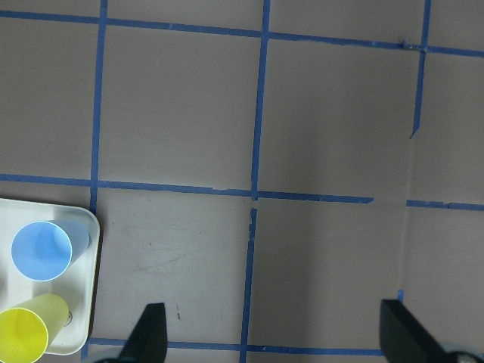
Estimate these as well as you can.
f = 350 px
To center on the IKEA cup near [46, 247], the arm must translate left.
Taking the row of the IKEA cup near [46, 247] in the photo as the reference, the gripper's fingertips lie below it.
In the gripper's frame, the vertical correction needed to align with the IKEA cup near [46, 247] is 0.06 m down.
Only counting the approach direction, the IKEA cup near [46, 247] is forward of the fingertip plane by 0.31 m.
